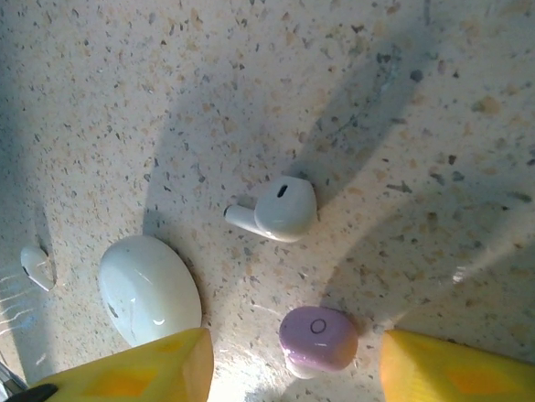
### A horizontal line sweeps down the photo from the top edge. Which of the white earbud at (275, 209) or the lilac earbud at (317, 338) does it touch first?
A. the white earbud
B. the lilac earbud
A. the white earbud

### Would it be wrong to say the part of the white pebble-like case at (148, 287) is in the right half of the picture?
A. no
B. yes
B. yes

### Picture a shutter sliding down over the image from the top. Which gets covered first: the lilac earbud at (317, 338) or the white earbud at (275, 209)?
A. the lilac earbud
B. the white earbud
B. the white earbud

